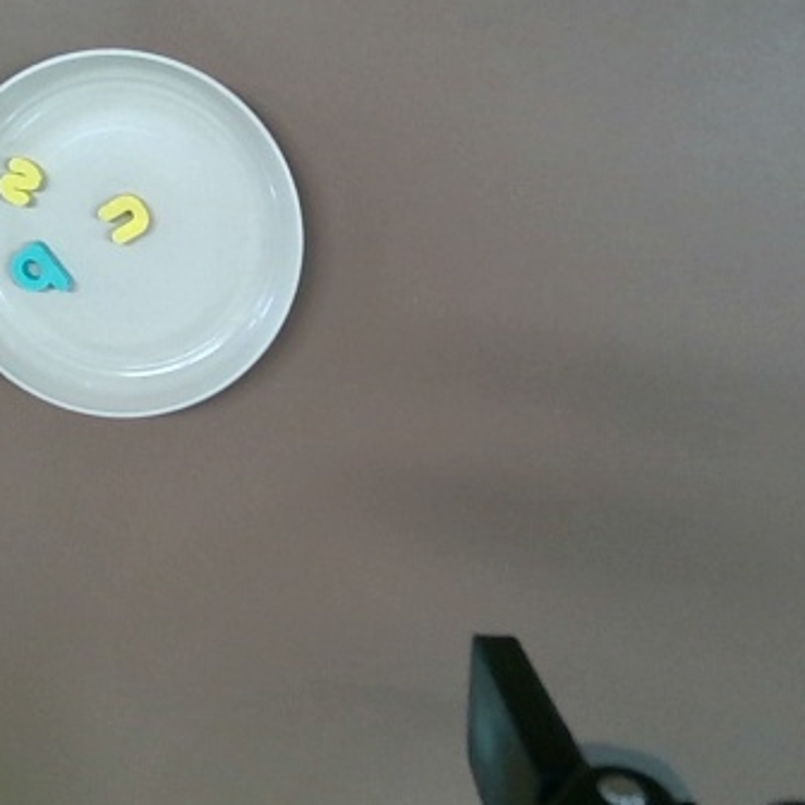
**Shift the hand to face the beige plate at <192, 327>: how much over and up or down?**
I'd say 2.8 cm to the left and 1.2 cm up.

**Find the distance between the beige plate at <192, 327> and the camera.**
That's 52.8 cm.

